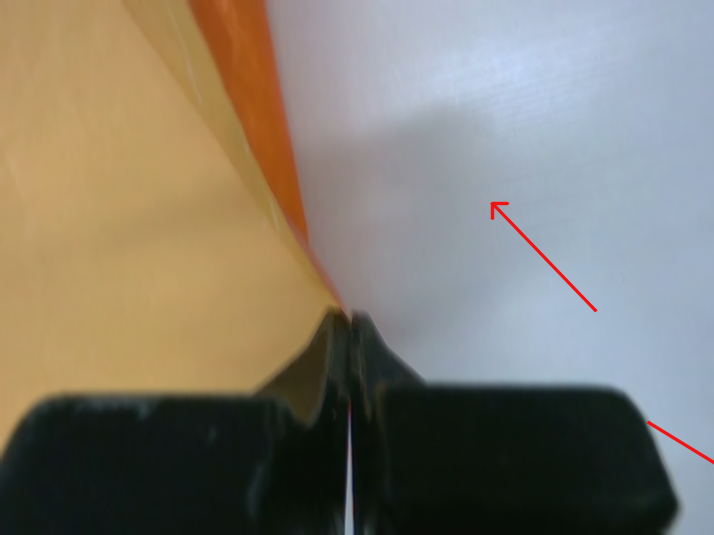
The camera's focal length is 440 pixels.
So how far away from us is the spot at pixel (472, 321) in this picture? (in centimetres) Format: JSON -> {"answer_cm": 17.7}
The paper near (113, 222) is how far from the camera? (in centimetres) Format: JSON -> {"answer_cm": 18.9}
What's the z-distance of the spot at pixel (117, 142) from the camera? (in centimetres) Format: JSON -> {"answer_cm": 17.9}
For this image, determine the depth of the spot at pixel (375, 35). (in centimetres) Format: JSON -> {"answer_cm": 15.4}
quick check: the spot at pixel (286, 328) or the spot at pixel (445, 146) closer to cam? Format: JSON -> {"answer": "spot at pixel (445, 146)"}
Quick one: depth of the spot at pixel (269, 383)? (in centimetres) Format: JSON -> {"answer_cm": 8.7}
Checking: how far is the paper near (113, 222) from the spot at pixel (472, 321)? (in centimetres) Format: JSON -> {"answer_cm": 15.9}
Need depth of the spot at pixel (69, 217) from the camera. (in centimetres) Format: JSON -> {"answer_cm": 19.3}
